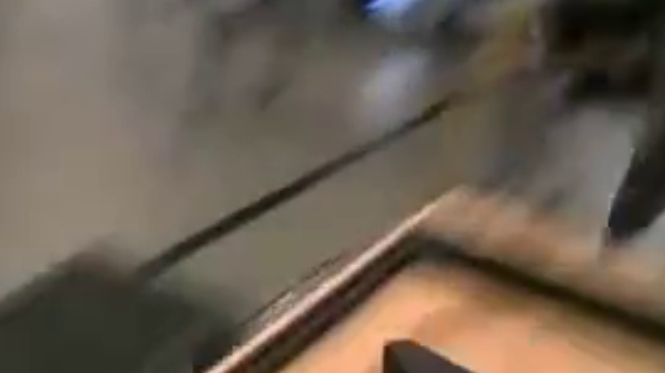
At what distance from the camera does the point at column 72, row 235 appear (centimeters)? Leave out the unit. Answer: 224.8
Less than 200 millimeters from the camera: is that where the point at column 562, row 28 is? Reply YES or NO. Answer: NO
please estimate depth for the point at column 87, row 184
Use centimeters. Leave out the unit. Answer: 256.3
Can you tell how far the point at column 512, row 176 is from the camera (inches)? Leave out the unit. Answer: 113.7
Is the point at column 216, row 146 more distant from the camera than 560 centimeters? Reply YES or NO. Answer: NO
